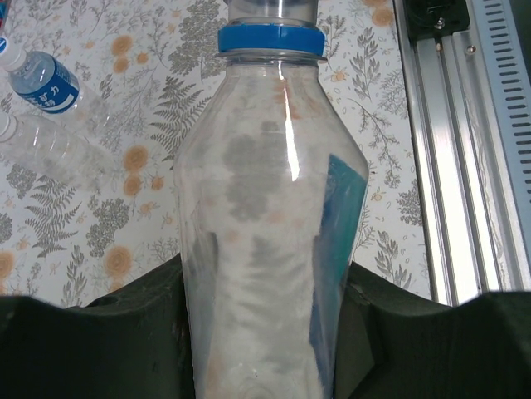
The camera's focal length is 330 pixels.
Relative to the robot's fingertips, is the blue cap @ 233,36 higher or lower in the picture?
Higher.
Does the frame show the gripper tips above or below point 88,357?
Above.
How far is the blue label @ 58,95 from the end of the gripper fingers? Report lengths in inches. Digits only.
15.7
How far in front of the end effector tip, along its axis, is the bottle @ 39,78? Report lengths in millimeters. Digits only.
277
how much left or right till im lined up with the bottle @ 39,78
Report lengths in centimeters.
left: 27.4
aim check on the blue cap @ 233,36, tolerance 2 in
No.
